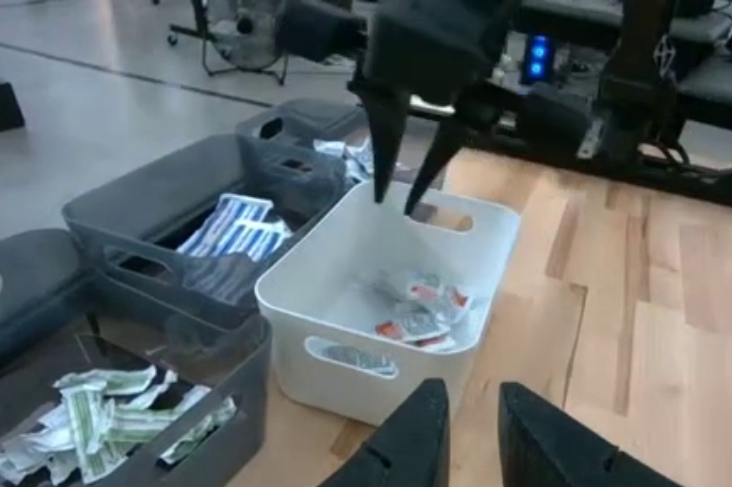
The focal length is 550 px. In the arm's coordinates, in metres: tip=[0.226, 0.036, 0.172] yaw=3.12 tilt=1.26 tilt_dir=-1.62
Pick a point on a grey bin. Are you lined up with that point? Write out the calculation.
Grey bin: at (161, 201)
Where the gripper would land, going straight down: below the image
Error right in the image ≈ -0.203 m
Error up in the image ≈ 0.298 m
Image right, in the arm's axes = (cos(yaw), sin(yaw)) = (cos(3.12), sin(3.12)) = (-1.000, 0.022)
Image up, in the arm's axes = (-sin(yaw), cos(yaw)) = (-0.022, -1.000)
Move = error right · image right + error up · image up = -0.203 · (-1.000, 0.022) + 0.298 · (-0.022, -1.000) = (0.196, -0.302) m
Goal = tip + move = (0.226, 0.036) + (0.196, -0.302) = (0.422, -0.266) m
Distance to move = √(0.196² + (-0.302)²) = 0.360 m
Lined up (within 0.02 m)? 0.360 ≥ 0.02, so no
